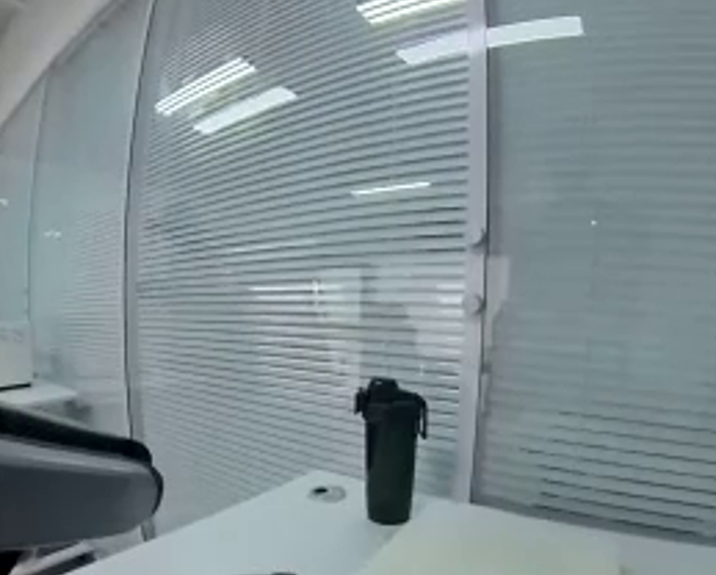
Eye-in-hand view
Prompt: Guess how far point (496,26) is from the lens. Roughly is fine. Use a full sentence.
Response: The depth at point (496,26) is 28 inches.

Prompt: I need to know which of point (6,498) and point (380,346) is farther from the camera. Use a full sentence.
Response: Out of point (6,498) and point (380,346), the one further from the camera is point (380,346).

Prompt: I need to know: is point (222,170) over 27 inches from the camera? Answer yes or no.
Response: Yes

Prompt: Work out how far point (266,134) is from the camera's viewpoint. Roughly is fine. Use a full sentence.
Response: From the lens, point (266,134) is about 39 inches away.

